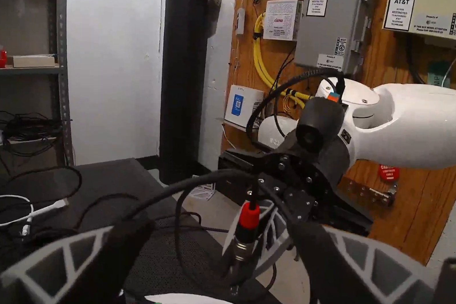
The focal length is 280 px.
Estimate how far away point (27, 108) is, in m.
1.444
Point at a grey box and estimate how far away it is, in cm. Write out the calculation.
Location: (335, 22)
Edge pixels: (302, 9), (371, 21)
Apparent size = sqrt((371 - 302)^2 + (21 - 9)^2) = 70 px
True size: about 24.8 cm
Distance = focal length * true size / apparent size = 280 * 24.8 / 70 = 99.2 cm
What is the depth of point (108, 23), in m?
1.565
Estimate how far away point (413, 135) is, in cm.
29.1
